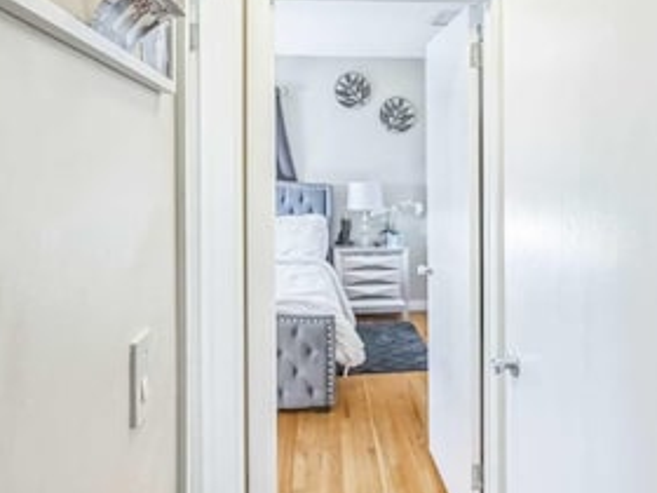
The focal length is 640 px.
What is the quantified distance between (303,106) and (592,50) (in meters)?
5.21

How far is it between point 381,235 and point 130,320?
5366mm

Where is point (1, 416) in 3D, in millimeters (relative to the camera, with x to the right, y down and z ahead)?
(-282, 144, 620)

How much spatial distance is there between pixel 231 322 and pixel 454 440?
121cm

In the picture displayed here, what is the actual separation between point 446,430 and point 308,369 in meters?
1.12

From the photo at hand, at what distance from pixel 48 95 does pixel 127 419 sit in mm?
490

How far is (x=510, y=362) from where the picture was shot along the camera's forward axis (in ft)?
5.52

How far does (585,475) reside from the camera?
1335 millimetres

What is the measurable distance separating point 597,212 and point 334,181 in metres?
5.17

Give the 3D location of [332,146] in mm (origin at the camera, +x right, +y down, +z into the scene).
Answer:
(62, -1006, 6298)

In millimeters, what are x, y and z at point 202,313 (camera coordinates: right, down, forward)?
(-361, 187, 2003)

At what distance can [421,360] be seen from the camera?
4708 mm

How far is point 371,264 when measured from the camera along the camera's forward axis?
19.1 feet

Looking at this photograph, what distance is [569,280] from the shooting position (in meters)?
1.35

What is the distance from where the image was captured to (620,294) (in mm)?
1146

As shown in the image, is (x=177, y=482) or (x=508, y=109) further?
(x=508, y=109)

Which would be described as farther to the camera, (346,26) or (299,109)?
(299,109)

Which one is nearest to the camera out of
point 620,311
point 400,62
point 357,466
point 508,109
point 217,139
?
point 620,311

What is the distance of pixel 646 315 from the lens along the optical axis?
107 centimetres

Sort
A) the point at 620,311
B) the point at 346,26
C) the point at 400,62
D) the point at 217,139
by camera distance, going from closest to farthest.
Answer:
1. the point at 620,311
2. the point at 217,139
3. the point at 346,26
4. the point at 400,62

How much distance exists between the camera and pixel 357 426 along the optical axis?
3643 mm

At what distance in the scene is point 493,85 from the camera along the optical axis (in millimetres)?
2105

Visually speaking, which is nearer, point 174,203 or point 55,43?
point 55,43
